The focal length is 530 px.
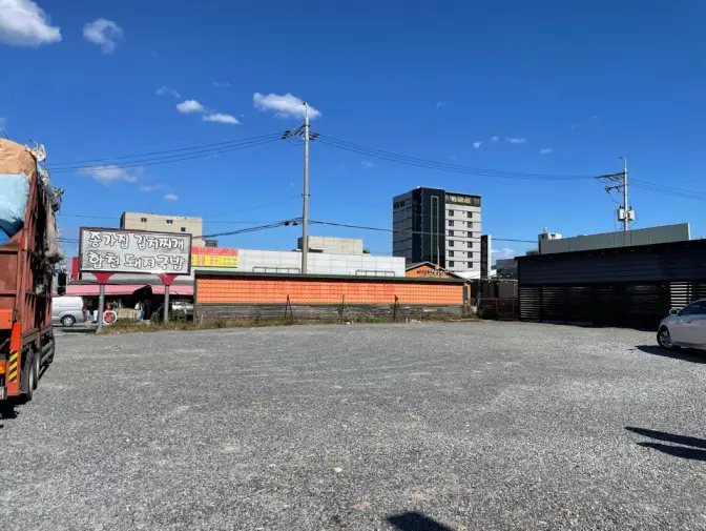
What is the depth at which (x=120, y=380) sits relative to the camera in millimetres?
9523

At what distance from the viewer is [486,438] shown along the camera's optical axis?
582cm

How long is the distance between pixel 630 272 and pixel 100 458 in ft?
83.6

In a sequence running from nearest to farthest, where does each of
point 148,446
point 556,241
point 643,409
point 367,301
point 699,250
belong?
1. point 148,446
2. point 643,409
3. point 699,250
4. point 367,301
5. point 556,241

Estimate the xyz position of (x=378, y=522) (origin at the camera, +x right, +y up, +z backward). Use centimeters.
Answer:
(18, -184, -378)

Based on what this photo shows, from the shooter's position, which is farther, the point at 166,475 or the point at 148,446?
the point at 148,446

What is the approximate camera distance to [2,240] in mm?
7160

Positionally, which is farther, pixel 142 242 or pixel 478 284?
pixel 478 284

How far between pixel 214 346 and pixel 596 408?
36.8 feet

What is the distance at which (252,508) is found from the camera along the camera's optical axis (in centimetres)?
398

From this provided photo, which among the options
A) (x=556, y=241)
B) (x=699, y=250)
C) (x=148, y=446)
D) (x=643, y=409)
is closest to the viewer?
(x=148, y=446)

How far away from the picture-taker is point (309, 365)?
37.2 ft

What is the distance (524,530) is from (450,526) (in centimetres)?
51

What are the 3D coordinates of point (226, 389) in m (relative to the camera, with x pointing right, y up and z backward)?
(-2.06, -2.02, -8.56)

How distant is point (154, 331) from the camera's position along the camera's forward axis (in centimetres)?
2281

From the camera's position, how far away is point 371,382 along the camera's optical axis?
30.6ft

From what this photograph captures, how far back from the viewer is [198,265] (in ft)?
183

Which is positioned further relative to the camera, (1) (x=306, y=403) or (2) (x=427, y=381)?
(2) (x=427, y=381)

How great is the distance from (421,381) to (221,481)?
548 centimetres

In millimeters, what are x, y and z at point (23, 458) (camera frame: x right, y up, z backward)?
(-3165, -1858, -5059)

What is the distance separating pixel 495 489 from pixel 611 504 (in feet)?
2.89

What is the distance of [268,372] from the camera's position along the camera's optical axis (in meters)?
10.4

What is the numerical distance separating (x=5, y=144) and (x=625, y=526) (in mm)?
8441
